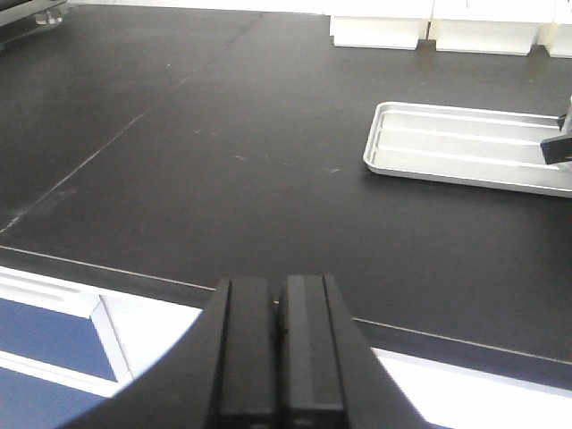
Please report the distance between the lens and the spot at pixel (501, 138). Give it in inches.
17.3 inches.

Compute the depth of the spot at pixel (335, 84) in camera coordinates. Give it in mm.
577 millimetres.

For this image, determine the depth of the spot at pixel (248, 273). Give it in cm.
30.9 centimetres.

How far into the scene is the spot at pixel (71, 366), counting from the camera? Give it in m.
0.486 metres.

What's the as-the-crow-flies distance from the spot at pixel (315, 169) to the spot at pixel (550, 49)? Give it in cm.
44.6 centimetres.

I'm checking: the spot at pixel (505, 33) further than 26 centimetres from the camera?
Yep.

